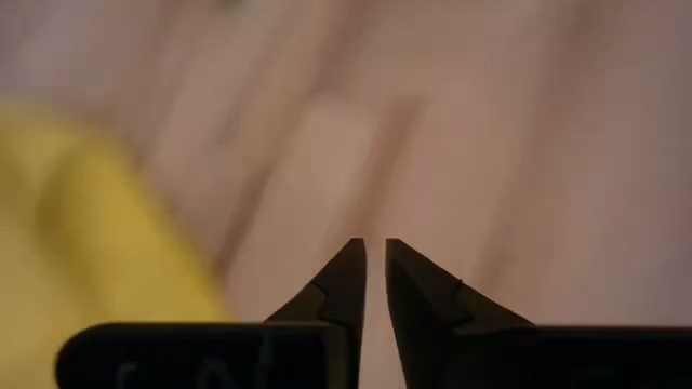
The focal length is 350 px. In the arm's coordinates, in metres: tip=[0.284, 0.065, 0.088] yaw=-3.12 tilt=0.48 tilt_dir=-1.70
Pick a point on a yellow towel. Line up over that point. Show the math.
Yellow towel: pixel (100, 265)
Where the gripper would land: (353, 250)
Error right in the picture ≈ -0.131 m
Error up in the picture ≈ -0.007 m
Picture right, in the arm's axes = (cos(yaw), sin(yaw)) = (cos(-3.12), sin(-3.12)) = (-1.000, -0.022)
Picture up, in the arm's axes = (-sin(yaw), cos(yaw)) = (0.022, -1.000)
Move = error right × picture right + error up × picture up = -0.131 × (-1.000, -0.022) + (-0.007) × (0.022, -1.000) = (0.131, 0.010) m
New position = tip + move = (0.284, 0.065) + (0.131, 0.010) = (0.415, 0.075) m
Distance to move = √(0.131² + 0.010²) = 0.131 m
Lined up to begin with (within 0.02 m)? 0.131 ≥ 0.02, so no
